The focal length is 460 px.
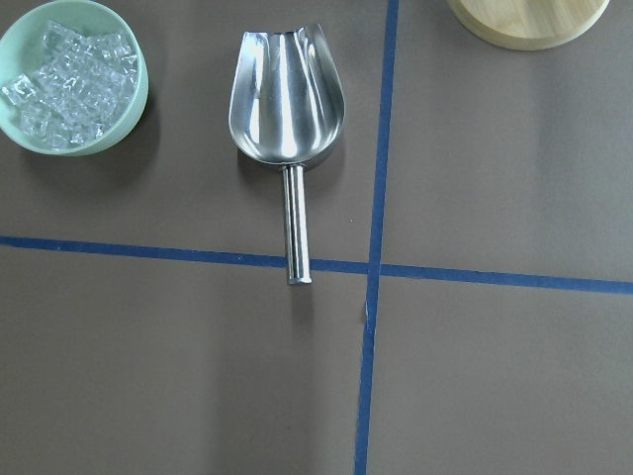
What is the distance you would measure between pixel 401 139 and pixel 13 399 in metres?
0.416

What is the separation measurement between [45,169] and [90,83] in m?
0.098

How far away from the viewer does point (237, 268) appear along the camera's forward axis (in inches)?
15.92

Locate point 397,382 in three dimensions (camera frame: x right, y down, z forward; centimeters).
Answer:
(6.6, 12.3, 38.3)

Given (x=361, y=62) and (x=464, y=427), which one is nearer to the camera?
(x=464, y=427)

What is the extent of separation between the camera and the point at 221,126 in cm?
42.1

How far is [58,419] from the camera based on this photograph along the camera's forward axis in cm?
40.1

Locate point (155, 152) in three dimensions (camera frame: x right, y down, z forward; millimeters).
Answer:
(-149, -77, 422)

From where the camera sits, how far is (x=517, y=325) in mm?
381

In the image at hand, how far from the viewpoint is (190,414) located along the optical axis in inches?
15.47

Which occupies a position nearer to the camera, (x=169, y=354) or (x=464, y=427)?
(x=464, y=427)

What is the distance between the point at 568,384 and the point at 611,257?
11.1 cm

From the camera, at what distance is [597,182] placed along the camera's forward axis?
38.9 cm

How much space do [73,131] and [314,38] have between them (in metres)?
0.220

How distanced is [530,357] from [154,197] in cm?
35.4

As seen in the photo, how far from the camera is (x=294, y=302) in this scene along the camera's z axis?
15.64 inches

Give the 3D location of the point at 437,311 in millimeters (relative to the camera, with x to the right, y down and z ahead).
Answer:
(101, 64, 387)

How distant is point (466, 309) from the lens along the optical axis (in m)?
0.386

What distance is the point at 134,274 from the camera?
41.1 centimetres

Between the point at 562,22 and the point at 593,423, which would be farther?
the point at 562,22

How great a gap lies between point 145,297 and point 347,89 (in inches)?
10.25
